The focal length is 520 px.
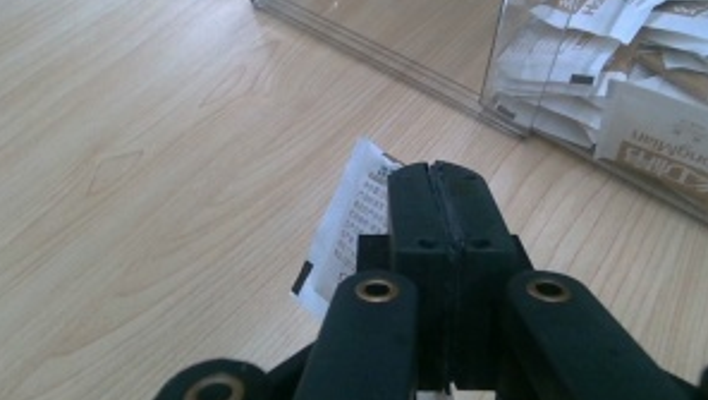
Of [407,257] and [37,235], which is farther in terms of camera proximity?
[37,235]

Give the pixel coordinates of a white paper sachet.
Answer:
(352,216)

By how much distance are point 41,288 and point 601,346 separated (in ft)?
0.745

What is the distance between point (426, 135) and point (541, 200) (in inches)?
2.52

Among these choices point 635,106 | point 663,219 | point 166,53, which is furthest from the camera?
point 166,53

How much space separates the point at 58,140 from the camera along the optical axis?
264 mm

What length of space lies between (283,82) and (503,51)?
119mm

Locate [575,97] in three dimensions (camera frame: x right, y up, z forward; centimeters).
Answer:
(9.6, 4.5, 21.9)

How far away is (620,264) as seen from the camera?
0.219 metres

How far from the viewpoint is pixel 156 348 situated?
20.7 cm

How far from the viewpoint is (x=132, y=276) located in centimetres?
22.4

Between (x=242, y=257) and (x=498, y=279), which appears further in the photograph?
(x=242, y=257)

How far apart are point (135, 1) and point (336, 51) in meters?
0.134

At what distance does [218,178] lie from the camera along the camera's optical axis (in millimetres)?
249

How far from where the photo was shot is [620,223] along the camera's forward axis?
0.751 ft

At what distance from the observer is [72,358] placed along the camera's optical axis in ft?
0.678

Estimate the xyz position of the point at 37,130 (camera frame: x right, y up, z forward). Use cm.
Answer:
(-16.1, 3.5, 26.9)

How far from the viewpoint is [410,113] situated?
0.267m
